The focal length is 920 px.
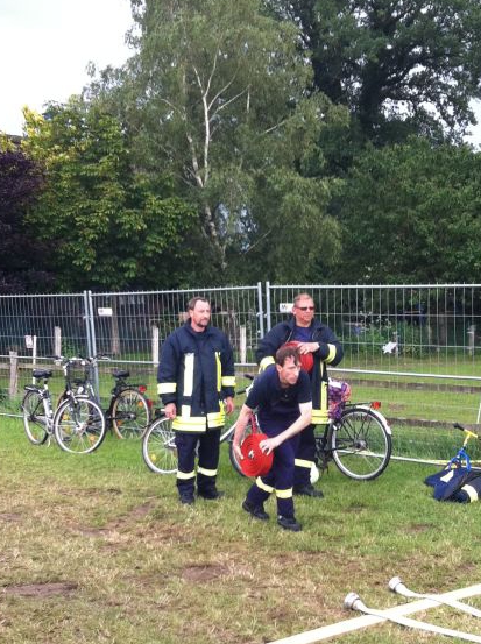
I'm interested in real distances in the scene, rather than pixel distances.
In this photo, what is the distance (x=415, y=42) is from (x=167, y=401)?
4019cm

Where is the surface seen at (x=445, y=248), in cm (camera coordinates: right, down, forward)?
(681, -243, 3039)

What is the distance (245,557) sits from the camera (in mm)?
6471

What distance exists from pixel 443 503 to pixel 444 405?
5.80 ft

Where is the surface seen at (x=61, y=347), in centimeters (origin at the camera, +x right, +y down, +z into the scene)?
(-250, 37, 1308)

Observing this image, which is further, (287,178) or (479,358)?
(287,178)

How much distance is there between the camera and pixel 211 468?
8.37 metres

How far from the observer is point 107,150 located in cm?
3031

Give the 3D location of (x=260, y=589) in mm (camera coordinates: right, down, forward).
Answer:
(121, 1689, 5677)

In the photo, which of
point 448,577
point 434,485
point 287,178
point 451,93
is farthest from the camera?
point 451,93

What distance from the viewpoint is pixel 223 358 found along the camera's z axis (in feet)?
28.1

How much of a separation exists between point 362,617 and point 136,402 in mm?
6771

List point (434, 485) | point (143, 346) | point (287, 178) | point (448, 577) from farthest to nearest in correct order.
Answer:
point (287, 178) > point (143, 346) > point (434, 485) > point (448, 577)

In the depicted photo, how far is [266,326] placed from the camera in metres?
10.7

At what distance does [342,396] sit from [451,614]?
4.33 metres

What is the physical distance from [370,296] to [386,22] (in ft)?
127

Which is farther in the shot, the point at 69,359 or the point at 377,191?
the point at 377,191

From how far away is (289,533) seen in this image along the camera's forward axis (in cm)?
703

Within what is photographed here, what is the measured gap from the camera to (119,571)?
20.3 feet

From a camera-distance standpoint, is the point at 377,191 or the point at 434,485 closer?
the point at 434,485

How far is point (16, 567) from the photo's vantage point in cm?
633

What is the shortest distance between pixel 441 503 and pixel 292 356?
2045 millimetres

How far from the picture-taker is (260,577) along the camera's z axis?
595 centimetres
